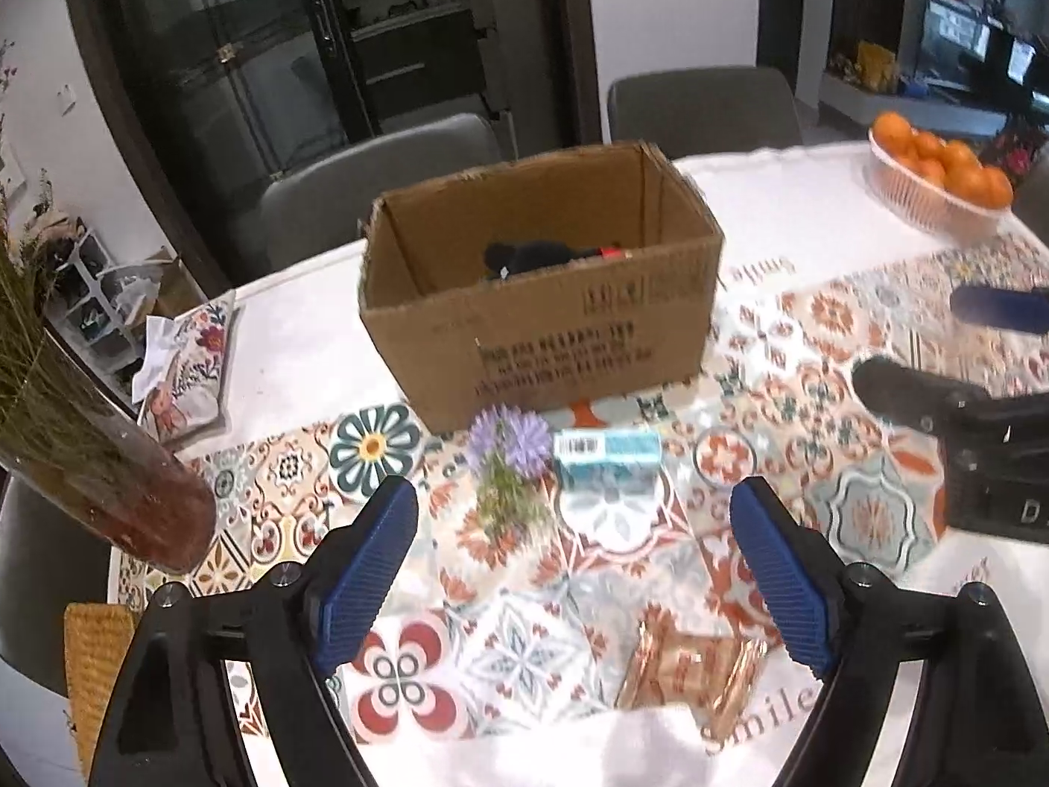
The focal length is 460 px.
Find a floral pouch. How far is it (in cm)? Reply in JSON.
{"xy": [183, 403], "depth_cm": 36.8}
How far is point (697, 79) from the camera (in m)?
0.623
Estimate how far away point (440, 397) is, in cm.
32.7
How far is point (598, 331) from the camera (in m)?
0.306
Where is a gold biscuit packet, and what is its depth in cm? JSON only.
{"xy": [709, 675], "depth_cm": 21.2}
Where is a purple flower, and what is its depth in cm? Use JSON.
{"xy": [510, 433], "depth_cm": 31.7}
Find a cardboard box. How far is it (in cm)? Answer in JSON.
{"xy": [465, 342], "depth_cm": 28.6}
